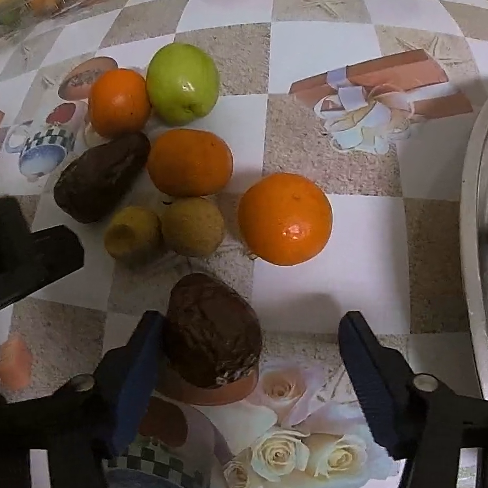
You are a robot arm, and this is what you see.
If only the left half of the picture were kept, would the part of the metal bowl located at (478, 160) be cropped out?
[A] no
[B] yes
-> B
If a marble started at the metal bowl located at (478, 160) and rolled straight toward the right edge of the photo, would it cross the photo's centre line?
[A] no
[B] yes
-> A
